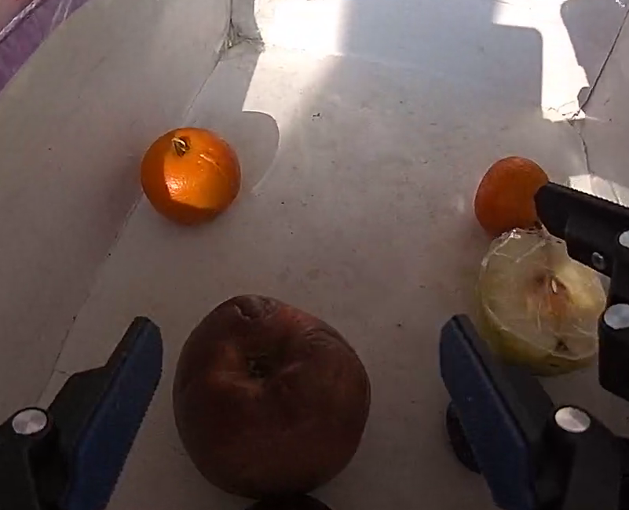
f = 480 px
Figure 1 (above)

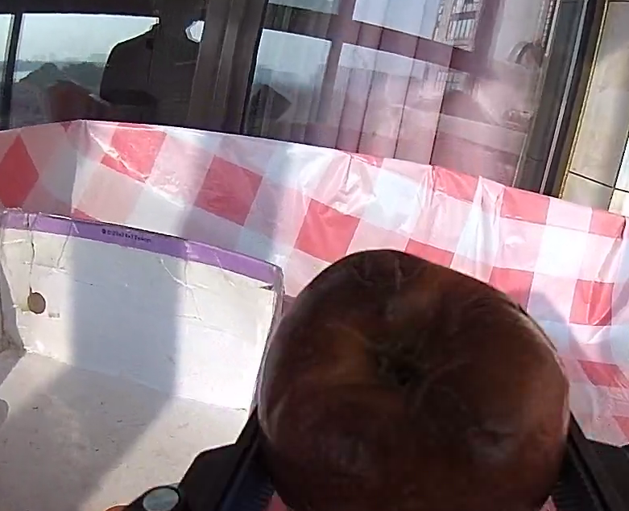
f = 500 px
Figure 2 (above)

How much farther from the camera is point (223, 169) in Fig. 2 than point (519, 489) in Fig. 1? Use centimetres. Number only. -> 43.0
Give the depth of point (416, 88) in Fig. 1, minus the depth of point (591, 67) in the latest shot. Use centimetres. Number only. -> -37.1
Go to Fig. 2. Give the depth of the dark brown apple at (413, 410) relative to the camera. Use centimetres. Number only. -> 7.6
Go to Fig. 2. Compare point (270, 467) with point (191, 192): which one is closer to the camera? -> point (270, 467)
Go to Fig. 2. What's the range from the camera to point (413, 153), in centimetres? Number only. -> 78.7
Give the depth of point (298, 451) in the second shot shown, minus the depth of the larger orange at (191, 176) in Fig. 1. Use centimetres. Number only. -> -11.4
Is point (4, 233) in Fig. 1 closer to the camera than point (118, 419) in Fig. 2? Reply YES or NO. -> YES
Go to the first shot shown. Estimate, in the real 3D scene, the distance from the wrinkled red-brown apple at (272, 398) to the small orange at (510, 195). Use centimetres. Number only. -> 13.9
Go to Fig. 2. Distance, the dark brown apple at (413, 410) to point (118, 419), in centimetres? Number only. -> 29.9
